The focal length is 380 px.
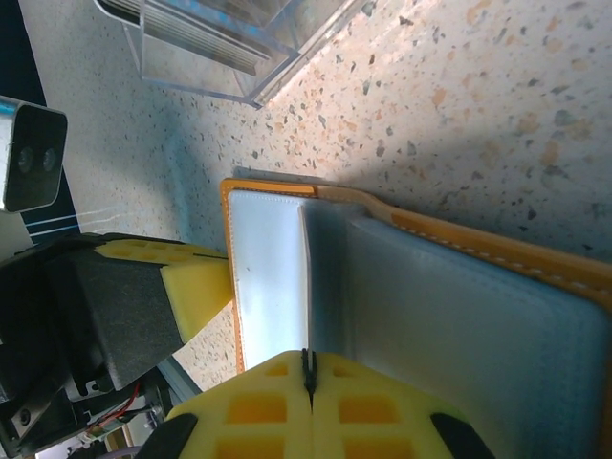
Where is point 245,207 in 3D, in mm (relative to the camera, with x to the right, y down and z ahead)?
(-24, -10, 148)

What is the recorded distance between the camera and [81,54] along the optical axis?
318 mm

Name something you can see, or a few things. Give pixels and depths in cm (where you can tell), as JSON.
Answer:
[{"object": "clear slotted tray", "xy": [220, 43]}, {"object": "holder", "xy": [268, 276], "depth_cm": 14.5}]

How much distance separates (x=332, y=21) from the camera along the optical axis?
0.101m

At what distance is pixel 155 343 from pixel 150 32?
12.1cm

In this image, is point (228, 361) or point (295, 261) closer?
point (295, 261)

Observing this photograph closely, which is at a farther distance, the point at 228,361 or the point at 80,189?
the point at 80,189

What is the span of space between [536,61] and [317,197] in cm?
7.0

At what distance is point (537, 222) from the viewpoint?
2.93 inches

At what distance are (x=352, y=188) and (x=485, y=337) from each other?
55 millimetres

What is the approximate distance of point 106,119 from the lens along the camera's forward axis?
1.011 feet

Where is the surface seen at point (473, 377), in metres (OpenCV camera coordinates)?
(0.036, 0.031, 0.080)

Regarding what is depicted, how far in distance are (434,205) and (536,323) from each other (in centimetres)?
3.5

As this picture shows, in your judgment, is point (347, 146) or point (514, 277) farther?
point (347, 146)

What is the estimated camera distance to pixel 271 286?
144 millimetres

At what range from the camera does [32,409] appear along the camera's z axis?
0.465 ft

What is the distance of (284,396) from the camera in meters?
0.069

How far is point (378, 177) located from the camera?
103 millimetres
